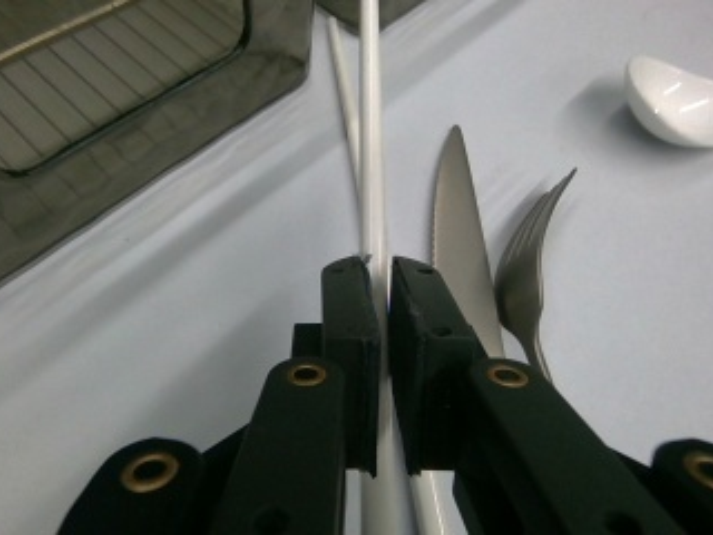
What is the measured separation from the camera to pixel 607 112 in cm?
20.6

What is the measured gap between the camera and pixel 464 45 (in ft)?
0.71

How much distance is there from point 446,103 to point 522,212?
56mm

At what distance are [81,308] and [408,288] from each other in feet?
0.36

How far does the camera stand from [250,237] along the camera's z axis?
0.528ft

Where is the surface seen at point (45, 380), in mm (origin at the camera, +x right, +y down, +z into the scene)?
(-89, 32, 133)

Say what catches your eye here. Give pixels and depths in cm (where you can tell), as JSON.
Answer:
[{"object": "white chopstick", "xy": [370, 134]}, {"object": "fork", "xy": [531, 261], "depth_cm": 14.7}, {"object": "steel knife", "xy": [460, 210], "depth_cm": 17.3}]

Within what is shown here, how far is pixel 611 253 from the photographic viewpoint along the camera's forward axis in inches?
6.85

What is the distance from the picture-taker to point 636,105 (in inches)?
7.31

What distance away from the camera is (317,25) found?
0.693 ft

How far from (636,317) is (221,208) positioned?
5.66 inches

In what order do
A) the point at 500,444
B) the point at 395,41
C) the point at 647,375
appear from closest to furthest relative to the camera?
the point at 500,444 → the point at 647,375 → the point at 395,41

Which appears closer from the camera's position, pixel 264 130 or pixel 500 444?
pixel 500 444

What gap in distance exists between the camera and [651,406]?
0.15 meters

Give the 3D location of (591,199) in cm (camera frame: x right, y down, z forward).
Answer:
(8.7, -2.5, 18.4)

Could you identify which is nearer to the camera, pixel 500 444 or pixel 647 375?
pixel 500 444

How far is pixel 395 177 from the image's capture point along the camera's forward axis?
17.9cm
